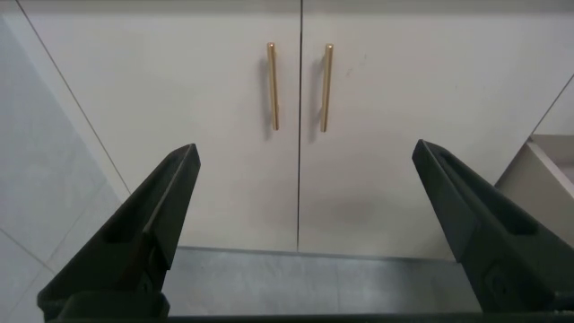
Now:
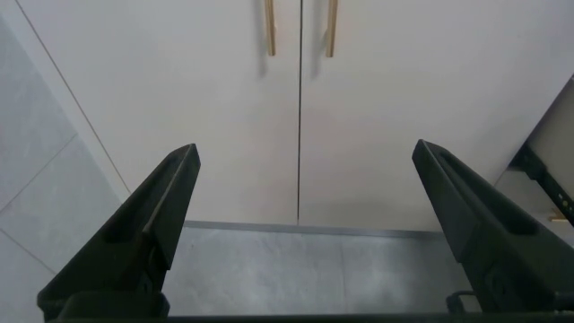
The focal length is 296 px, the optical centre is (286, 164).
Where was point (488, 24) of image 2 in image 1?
[455, 106]
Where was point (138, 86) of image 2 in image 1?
[162, 145]
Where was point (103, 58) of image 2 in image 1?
[134, 125]
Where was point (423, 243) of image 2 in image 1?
[411, 266]
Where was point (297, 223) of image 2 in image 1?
[296, 250]
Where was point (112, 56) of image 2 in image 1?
[142, 123]
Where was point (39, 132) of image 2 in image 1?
[79, 184]
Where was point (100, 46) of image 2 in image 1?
[132, 117]
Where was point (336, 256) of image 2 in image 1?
[332, 277]
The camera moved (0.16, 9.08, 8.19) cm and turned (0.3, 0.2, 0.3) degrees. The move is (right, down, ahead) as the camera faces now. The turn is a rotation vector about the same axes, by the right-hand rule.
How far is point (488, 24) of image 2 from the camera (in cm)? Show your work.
Same point in image 1: (455, 106)
Lens distortion: small
Without the rotation = (455, 106) rotated by (-0.3, -0.2, -0.3) degrees = (453, 107)
Shift in y = 107 − 24 = 83 px
Pixels from centre = 107 − 164 = -57 px
Depth = (focal length × move down − pixels from centre × move ahead) ÷ shift = (296 × 9.08 − (-57) × 8.19) ÷ 83 = (2687.68 − (-466.83)) ÷ 83 = 3154.51 ÷ 83 = 38.0 cm
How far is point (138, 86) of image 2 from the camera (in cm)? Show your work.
Same point in image 1: (162, 145)
Lens distortion: small
Without the rotation = (162, 145) rotated by (-0.3, -0.2, -0.3) degrees = (161, 147)
Shift in y = 147 − 86 = 61 px
Pixels from centre = 147 − 164 = -17 px
Depth = (focal length × move down − pixels from centre × move ahead) ÷ shift = (296 × 9.08 − (-17) × 8.19) ÷ 61 = (2687.68 − (-139.23)) ÷ 61 = 2826.91 ÷ 61 = 46.3 cm
